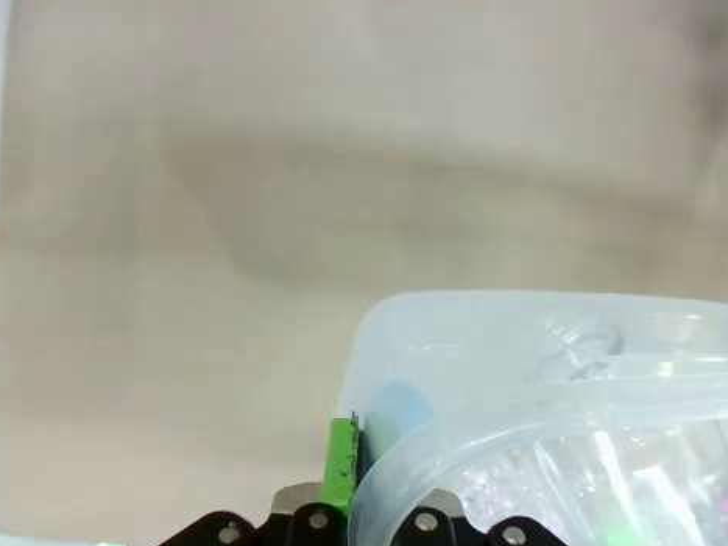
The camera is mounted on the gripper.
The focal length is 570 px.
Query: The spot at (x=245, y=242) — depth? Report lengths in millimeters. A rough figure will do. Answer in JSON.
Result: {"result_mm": 326}
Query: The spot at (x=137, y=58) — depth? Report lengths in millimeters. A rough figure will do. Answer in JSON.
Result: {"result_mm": 272}
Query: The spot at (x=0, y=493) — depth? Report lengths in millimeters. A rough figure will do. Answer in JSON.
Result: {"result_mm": 356}
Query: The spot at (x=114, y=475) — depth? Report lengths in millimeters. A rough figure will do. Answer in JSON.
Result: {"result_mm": 371}
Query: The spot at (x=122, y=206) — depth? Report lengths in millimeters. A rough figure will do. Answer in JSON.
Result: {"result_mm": 301}
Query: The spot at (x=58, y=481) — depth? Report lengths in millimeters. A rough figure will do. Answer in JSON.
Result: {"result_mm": 362}
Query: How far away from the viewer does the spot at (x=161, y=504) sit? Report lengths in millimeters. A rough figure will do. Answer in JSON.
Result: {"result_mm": 390}
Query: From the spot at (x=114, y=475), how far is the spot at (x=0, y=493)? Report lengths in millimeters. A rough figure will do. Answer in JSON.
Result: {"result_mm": 105}
